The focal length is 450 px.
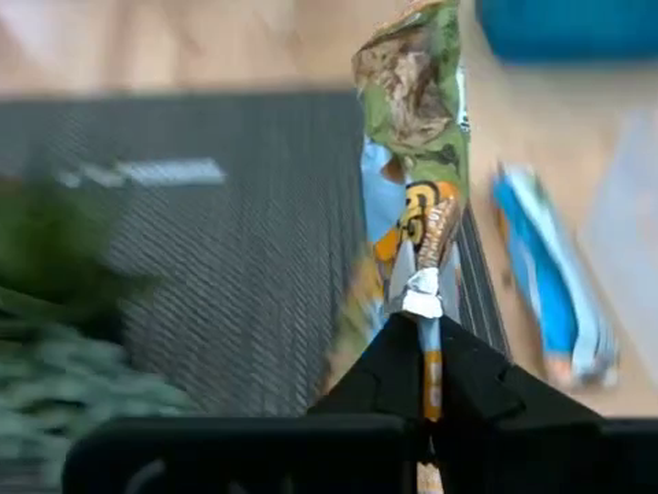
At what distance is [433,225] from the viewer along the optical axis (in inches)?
3.68

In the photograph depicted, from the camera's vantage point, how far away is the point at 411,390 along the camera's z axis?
0.065 meters

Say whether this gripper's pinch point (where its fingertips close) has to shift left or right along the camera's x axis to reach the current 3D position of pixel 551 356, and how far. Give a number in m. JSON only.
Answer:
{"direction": "right", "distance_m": 0.086}

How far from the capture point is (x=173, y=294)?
0.827 feet

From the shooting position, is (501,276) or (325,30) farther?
(325,30)

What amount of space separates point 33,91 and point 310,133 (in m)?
0.216

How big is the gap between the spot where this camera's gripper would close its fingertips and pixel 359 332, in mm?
126

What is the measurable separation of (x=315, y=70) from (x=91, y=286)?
252mm

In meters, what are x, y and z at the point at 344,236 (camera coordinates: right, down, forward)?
(0.010, -0.006, 0.267)

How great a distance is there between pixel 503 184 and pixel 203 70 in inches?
9.94

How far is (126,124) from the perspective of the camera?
333 millimetres

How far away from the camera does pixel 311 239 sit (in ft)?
0.877

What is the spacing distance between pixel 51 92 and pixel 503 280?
1.162 feet

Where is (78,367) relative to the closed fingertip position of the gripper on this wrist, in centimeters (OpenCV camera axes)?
(-11.4, 2.6, 6.7)

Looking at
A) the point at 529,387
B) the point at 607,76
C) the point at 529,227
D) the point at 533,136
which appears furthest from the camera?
the point at 607,76

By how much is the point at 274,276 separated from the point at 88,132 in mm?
185

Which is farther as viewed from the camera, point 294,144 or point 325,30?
point 325,30

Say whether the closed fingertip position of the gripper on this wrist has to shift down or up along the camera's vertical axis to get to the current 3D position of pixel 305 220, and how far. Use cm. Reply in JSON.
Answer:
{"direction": "up", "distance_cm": 3.5}

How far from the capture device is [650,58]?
35.4 centimetres

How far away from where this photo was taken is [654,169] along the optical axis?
11.24 inches

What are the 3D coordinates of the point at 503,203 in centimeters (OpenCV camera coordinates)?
(10.4, -2.6, 25.5)

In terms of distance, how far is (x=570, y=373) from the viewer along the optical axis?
0.199m

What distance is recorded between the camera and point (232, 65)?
1.208ft

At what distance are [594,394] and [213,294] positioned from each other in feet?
0.670

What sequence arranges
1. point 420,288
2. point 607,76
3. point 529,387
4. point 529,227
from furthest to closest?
point 607,76 → point 529,227 → point 420,288 → point 529,387

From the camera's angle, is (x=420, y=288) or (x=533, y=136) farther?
(x=533, y=136)

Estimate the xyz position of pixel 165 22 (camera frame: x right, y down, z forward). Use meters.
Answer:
(-0.143, -0.198, 0.407)
